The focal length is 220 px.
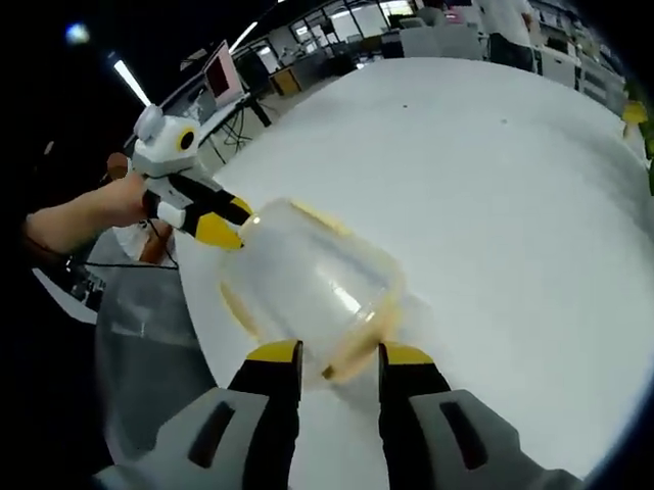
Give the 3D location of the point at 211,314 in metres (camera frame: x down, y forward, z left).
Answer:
(0.104, 0.287, 0.194)

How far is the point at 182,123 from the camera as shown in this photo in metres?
0.161

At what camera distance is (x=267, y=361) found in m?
0.085

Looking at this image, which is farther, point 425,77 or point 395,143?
point 425,77

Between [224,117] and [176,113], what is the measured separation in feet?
17.771

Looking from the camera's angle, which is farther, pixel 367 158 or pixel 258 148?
pixel 258 148

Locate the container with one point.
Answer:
(307,281)

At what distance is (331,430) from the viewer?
148 millimetres

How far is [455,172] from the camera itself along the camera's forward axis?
0.793ft

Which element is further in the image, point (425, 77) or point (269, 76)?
point (269, 76)

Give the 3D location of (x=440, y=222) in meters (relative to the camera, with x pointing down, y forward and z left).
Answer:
(-0.029, 0.216, -0.114)

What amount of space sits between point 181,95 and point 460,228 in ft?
20.266

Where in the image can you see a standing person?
(506,20)

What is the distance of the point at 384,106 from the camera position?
16.28 inches

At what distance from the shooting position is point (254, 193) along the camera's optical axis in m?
0.411

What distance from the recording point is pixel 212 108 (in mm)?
3716

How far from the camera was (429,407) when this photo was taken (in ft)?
0.164

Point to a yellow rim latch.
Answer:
(353, 362)

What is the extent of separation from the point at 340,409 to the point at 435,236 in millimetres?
195

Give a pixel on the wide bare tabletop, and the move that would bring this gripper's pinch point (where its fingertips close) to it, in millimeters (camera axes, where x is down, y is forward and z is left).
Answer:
(511, 204), offset (-106, 58, -191)

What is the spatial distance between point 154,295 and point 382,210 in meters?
0.432
